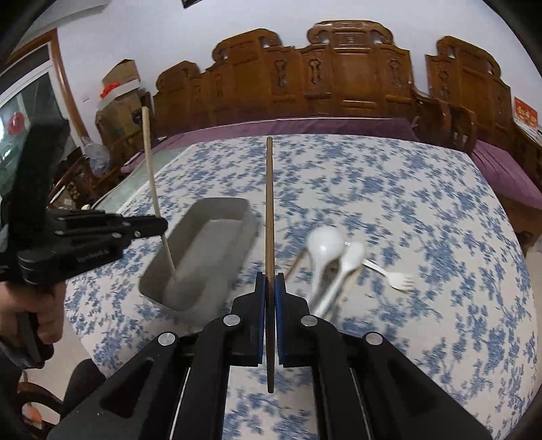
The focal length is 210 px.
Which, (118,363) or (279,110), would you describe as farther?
(279,110)

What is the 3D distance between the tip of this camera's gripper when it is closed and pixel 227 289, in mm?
171

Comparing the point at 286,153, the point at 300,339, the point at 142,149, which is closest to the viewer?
the point at 300,339

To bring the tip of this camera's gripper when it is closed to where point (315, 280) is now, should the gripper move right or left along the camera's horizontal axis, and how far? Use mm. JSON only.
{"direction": "right", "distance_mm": 56}

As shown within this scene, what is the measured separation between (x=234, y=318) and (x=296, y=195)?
0.358 meters

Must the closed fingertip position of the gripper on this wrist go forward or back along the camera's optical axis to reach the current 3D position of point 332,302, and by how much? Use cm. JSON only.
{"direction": "forward", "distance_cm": 11.5}

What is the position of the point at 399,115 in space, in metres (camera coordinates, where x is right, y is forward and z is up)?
(0.749, 0.904, 0.653)

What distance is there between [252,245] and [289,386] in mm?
225

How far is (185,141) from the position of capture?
1337 mm

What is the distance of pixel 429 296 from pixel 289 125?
1.088m

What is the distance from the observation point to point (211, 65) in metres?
1.190

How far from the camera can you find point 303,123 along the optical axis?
1051mm

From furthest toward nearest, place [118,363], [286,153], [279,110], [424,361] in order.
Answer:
[279,110]
[286,153]
[118,363]
[424,361]

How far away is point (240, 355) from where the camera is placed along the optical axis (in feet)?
0.216

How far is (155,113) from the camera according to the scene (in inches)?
62.81

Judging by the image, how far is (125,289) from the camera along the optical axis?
32.6 centimetres

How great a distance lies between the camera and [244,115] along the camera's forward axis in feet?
4.344

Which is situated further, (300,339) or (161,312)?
(161,312)

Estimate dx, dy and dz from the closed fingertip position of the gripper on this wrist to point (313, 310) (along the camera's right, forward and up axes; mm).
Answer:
(53, 114, -66)

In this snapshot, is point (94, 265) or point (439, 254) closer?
point (94, 265)

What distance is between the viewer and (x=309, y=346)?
0.070 m

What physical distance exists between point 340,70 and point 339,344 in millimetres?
1350

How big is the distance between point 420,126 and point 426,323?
0.968m

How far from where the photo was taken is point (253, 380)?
193 millimetres

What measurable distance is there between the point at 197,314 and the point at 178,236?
0.161m

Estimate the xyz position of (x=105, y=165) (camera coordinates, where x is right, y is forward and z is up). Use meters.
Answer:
(-1.491, 1.395, 0.570)

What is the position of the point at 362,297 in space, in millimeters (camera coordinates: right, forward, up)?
(120, 240, -88)
